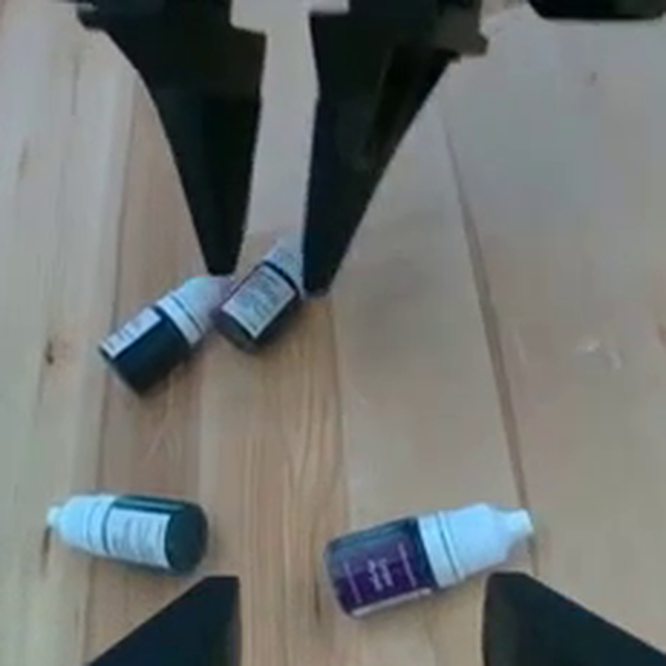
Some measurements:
The span of the small bottle seen at column 402, row 560 from edge to edge is 17 mm.
At its longest, the small bottle seen at column 402, row 560 measures roughly 49 mm.
